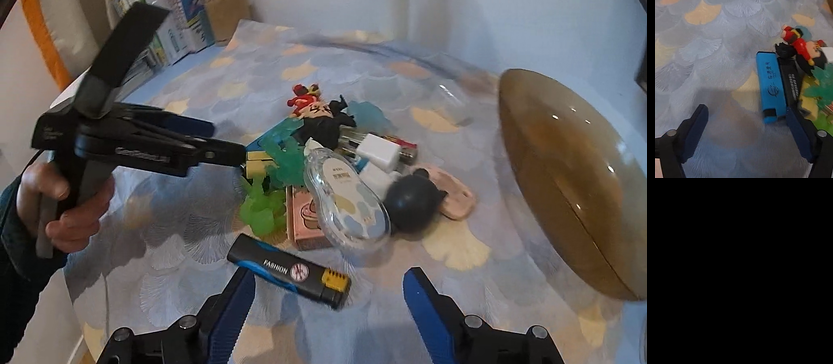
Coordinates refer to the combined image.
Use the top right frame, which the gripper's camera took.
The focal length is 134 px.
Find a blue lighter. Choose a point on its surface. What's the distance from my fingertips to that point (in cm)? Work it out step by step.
Where the fingertips would meet: at (745, 106), depth ≈ 13.1 cm
Blue lighter: at (770, 87), depth ≈ 13.5 cm
Forward = object depth − fingertip depth = 13.5 − 13.1 = 0.4 cm
Right of the fingertips ≈ 2.5 cm
Down from the fingertips ≈ -1.8 cm
Distance = √(forward² + right² + down²) = √(0.4² + 2.5² + (-1.8)²) = 3.1 cm
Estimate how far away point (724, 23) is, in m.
0.176
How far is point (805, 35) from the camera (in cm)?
17.5
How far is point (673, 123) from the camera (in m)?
0.110
